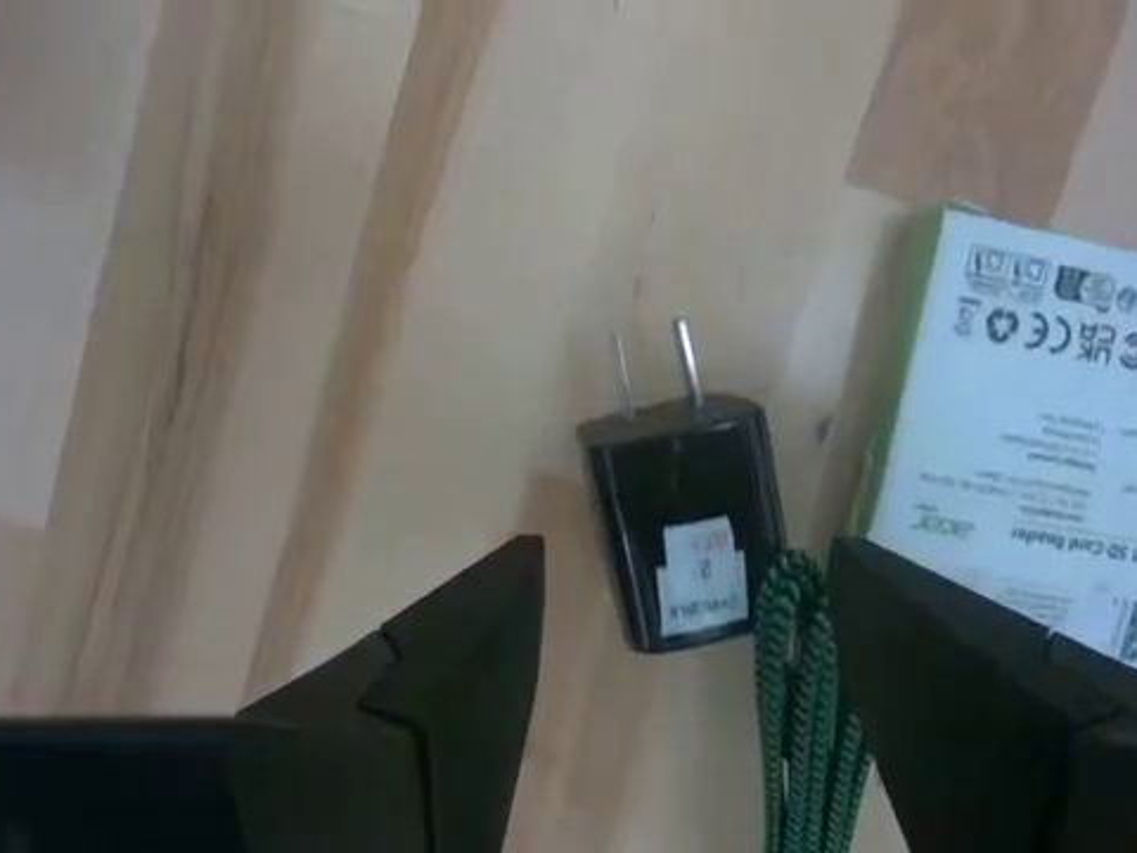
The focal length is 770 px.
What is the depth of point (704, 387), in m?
0.159
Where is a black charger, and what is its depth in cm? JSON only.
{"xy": [678, 451], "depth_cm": 12.8}
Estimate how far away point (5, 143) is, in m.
0.140
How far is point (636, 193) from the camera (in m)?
0.152
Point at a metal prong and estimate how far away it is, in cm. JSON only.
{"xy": [678, 328], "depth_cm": 15.7}
